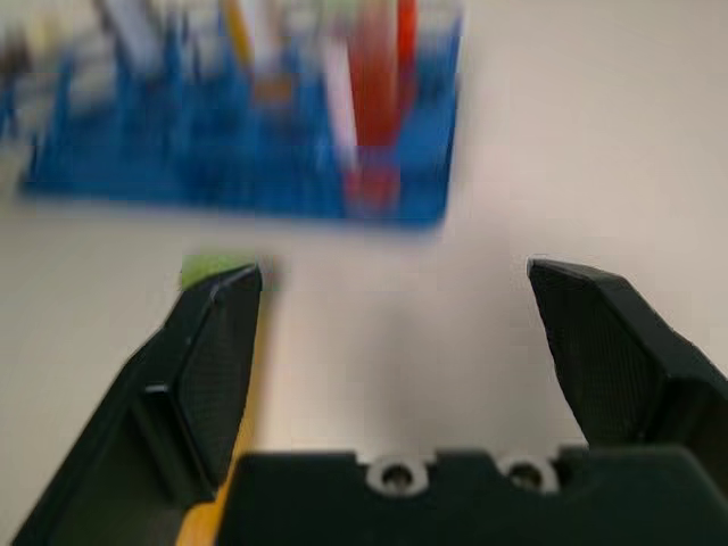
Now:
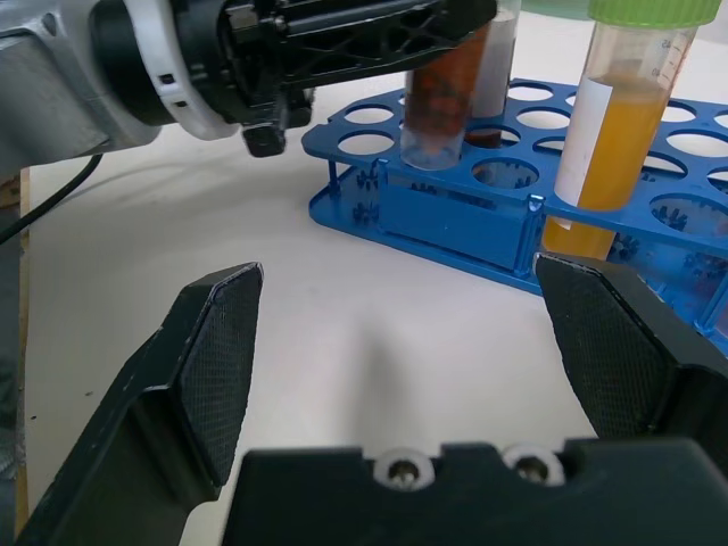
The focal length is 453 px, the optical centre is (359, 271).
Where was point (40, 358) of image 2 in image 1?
out of view
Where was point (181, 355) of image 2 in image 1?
on the gripper
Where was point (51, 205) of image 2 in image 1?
out of view
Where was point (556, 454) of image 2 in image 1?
on the gripper
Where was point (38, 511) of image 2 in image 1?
on the gripper
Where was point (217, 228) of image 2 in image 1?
out of view
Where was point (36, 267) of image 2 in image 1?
out of view
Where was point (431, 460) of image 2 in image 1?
on the gripper
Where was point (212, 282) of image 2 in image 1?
on the gripper
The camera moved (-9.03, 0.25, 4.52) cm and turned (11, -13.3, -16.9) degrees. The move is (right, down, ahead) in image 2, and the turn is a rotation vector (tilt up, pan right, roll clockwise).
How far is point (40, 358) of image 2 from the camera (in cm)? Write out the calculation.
Same point in image 1: out of view, so can't triangulate
Estimated depth ~ 18.0 cm
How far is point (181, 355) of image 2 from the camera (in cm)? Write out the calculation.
Same point in image 1: it moves with the camera, so can't triangulate
Estimated depth ~ 6.4 cm
